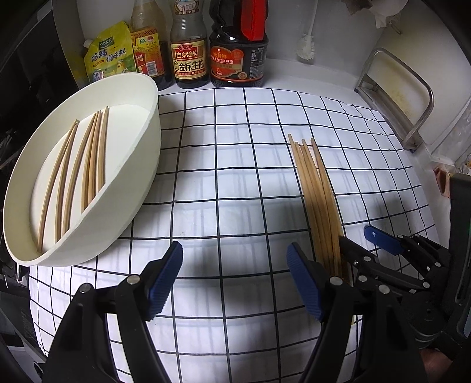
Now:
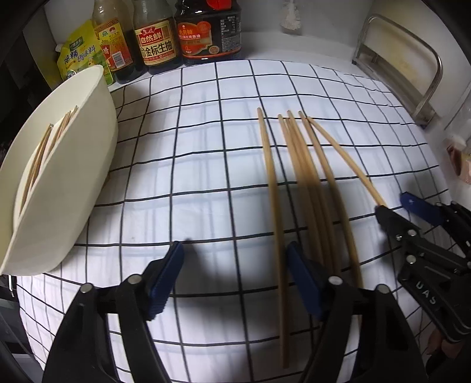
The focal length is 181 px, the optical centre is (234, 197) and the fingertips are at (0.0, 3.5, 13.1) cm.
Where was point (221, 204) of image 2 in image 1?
[256, 209]
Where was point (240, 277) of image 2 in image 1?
[271, 262]
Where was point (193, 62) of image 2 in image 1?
[220, 83]
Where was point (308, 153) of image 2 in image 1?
[317, 174]
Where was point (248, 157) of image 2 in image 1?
[274, 174]
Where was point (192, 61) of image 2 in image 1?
[220, 82]
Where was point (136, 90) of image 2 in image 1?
[171, 102]
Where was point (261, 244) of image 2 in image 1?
[286, 239]
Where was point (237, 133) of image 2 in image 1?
[265, 155]
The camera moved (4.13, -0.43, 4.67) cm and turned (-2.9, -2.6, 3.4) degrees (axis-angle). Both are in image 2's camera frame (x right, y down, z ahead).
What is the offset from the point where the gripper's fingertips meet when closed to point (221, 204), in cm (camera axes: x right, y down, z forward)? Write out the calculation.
In image 1: (256, 209)
Lens distortion: small
Corrected for the turn = (256, 209) rotated by (2.9, 2.6, -3.4) degrees = (265, 198)
Disparity in x = 265 - 221 = 44 px
Pixels from centre = 265 - 234 = 31 px
Depth = (focal length * move right - pixels from centre * move ahead) / disparity = (181 * 4.13 - 31 * 4.67) / 44 = (747.53 - 144.77) / 44 = 602.76 / 44 = 13.7 cm
Right of the camera = (x - centre x) * depth / focal length = (221 - 234) * 13.7 / 181 = -1.0 cm
Down from the camera = (y - centre y) * depth / focal length = (204 - 197) * 13.7 / 181 = 0.5 cm
From the fingertips = (right, down, depth) - fingertips = (-1.0, 0.5, 13.7) - (0.0, 3.5, 13.1) = (-1.0, -3.0, 0.6) cm
Would the fingertips close on that exact spot? no
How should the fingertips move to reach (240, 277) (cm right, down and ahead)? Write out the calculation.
In image 1: (271, 262)
Lens distortion: too large to triangulate
Depth: about 11.6 cm
Right of the camera: about 0.4 cm
Down from the camera: about 5.5 cm
From the fingertips = (right, down, depth) - fingertips = (0.4, 5.5, 11.6) - (0.0, 3.5, 13.1) = (0.4, 2.0, -1.5) cm
Would the fingertips close on that exact spot? maybe
